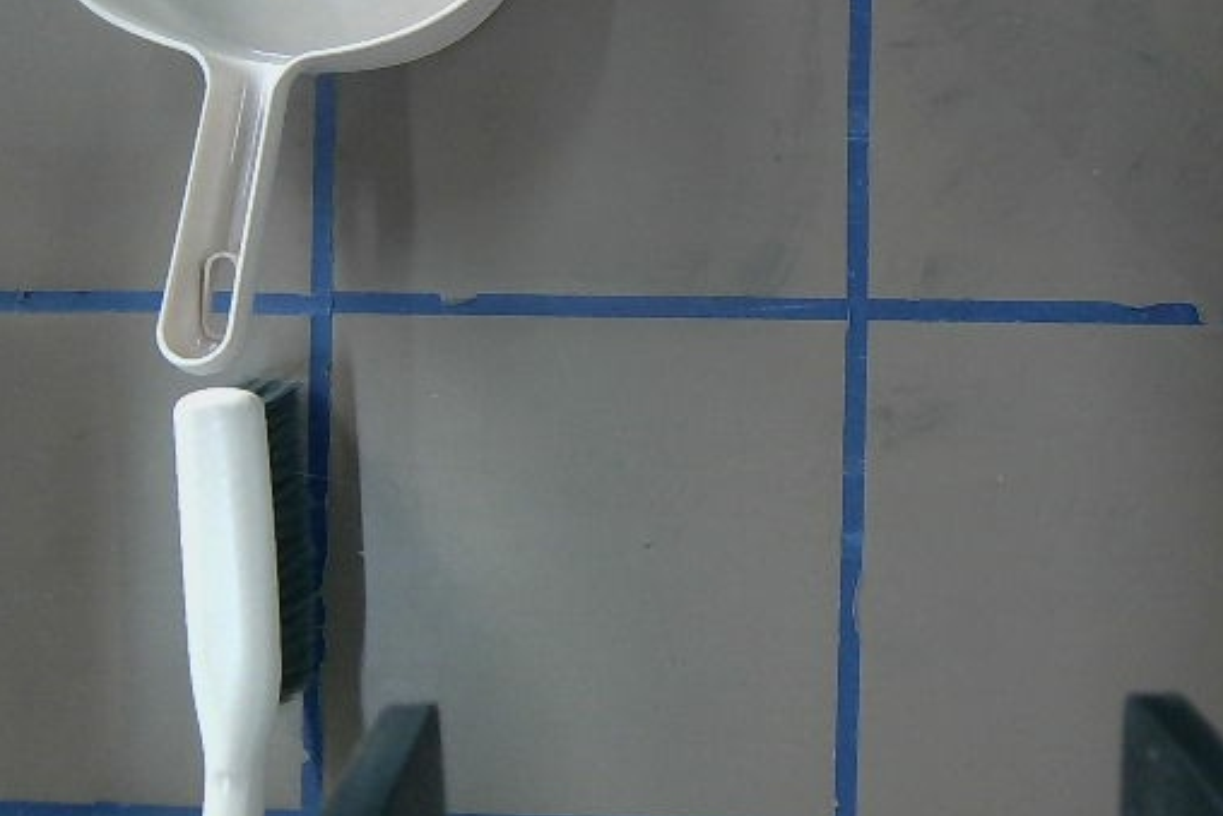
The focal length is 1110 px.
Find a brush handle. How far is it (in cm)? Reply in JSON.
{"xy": [220, 422], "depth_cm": 45.3}
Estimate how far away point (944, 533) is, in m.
0.50
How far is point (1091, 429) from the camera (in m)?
0.50
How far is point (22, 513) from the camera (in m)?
0.51
